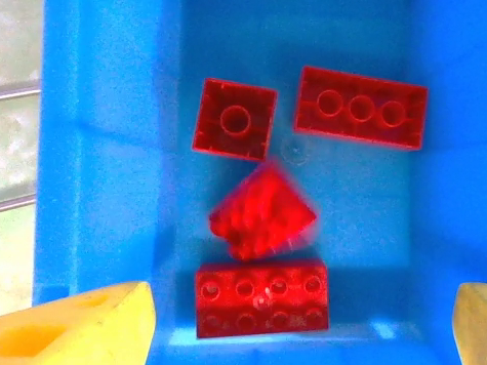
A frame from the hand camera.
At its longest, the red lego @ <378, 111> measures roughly 6.3 centimeters.
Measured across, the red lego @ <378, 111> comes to 3.1 centimeters.
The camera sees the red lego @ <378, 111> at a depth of 20.1 centimeters.
